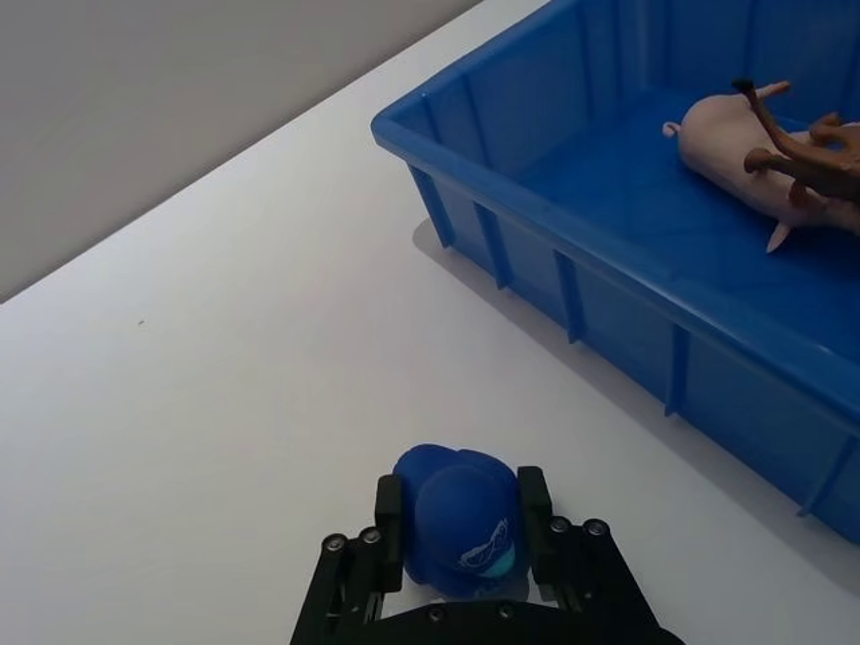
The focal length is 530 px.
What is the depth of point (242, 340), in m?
0.280
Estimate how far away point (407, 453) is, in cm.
17.7
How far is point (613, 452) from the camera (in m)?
0.179
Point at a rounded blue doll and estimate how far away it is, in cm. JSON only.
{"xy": [461, 527], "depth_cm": 15.0}
